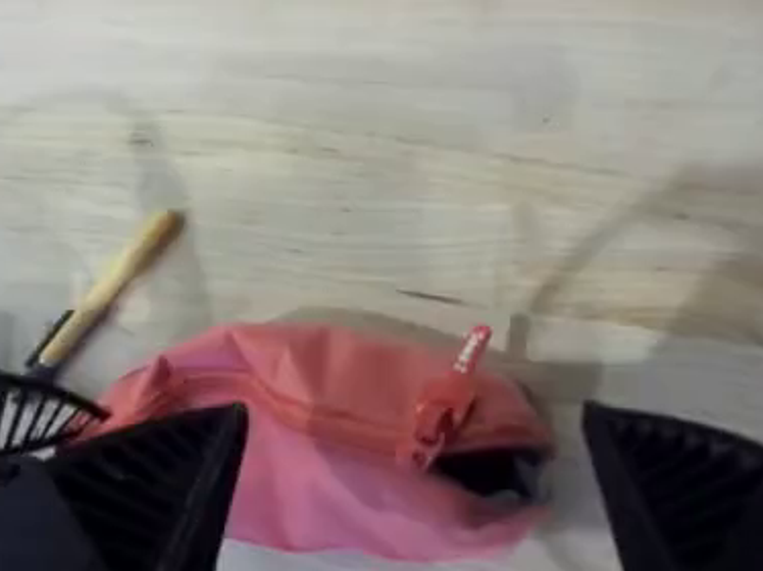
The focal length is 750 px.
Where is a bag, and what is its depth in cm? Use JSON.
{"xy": [398, 439], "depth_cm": 26.0}
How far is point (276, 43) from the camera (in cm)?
35.5
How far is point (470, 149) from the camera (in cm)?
32.9
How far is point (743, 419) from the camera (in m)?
0.301
